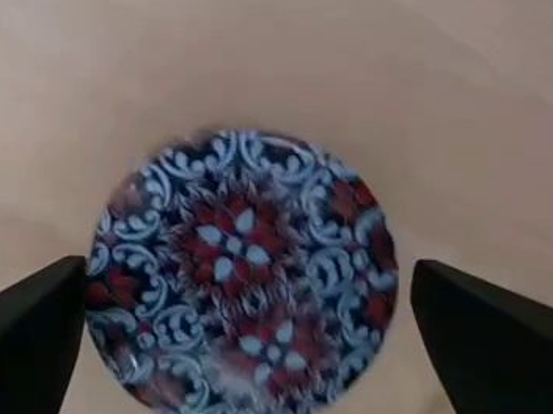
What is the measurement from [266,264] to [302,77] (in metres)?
0.052

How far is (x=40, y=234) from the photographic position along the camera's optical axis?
123 millimetres

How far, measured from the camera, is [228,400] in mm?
102

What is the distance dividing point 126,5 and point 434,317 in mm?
96

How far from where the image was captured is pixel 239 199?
9.9 centimetres

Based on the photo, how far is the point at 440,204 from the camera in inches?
5.57

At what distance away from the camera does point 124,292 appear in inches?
3.86

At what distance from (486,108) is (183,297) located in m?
0.092

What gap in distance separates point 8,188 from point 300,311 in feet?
0.253

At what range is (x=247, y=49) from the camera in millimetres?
124

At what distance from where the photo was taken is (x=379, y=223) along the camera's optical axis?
0.340 ft

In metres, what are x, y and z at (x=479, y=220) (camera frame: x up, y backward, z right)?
(-0.003, -0.144, 0.054)

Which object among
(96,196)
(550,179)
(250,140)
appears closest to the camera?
(250,140)

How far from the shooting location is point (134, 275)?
0.098 meters

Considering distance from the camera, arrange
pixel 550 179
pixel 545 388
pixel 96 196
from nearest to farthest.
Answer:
pixel 545 388 → pixel 96 196 → pixel 550 179

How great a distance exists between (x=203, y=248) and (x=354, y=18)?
0.228 ft

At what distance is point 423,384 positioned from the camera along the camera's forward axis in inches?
5.96

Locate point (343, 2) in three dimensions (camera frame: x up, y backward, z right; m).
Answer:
(0.050, -0.126, 0.016)

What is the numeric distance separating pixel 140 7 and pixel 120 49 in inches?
0.44

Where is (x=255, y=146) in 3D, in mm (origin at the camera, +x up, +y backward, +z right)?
(12, -99, -4)

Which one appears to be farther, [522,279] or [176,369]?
[522,279]

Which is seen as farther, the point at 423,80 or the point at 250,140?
the point at 423,80

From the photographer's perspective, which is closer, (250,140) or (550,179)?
(250,140)
